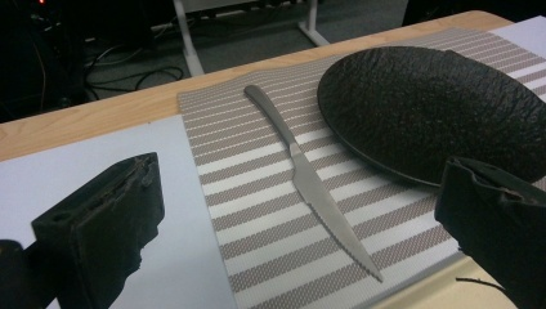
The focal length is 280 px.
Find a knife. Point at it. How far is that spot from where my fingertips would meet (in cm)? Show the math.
Where the fingertips would meet: pixel (296, 173), depth ≈ 11.4 cm
Knife: pixel (313, 191), depth ≈ 22.3 cm
Forward = object depth - fingertip depth = 22.3 - 11.4 = 10.9 cm
Right of the fingertips ≈ 2.3 cm
Down from the fingertips ≈ 2.1 cm
Straight-line distance = sqrt(forward^2 + right^2 + down^2) = sqrt(10.9^2 + 2.3^2 + 2.1^2) = 11.3 cm
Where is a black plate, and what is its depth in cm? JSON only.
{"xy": [420, 106], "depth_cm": 28.1}
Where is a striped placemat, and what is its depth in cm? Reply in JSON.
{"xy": [289, 267], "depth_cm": 18.5}
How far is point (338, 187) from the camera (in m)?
0.23
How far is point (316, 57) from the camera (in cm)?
40.7
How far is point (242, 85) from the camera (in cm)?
33.6
